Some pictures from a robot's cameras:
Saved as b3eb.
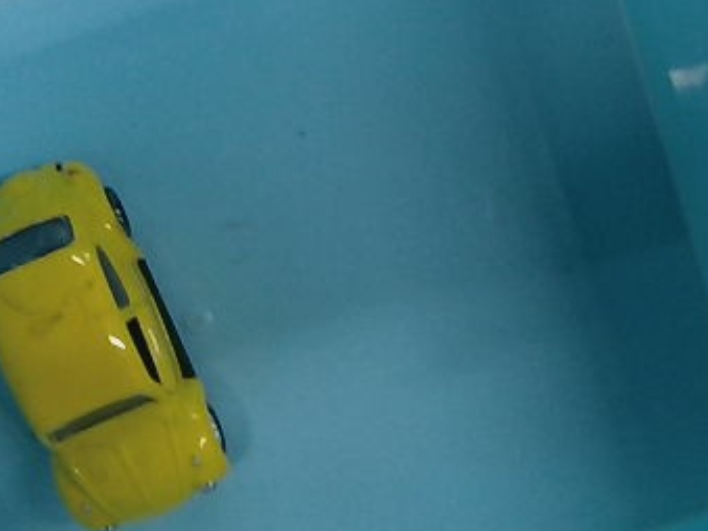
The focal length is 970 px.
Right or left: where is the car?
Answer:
Left.
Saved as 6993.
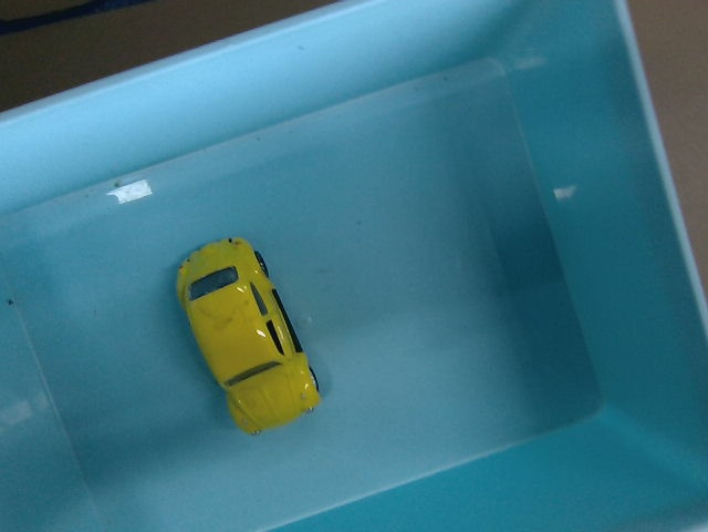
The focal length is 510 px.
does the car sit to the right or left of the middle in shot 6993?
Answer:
Left.
